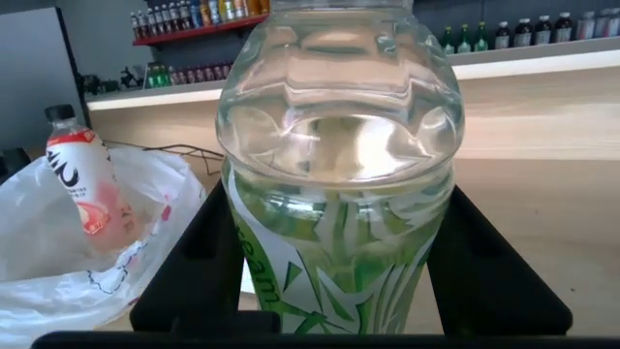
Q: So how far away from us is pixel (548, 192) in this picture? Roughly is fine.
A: 439 millimetres
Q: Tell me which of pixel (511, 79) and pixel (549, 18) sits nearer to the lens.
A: pixel (511, 79)
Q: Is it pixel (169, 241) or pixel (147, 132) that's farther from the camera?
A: pixel (147, 132)
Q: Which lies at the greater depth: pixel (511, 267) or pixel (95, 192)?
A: pixel (95, 192)
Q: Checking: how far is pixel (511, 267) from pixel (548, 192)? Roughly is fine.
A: 464 millimetres
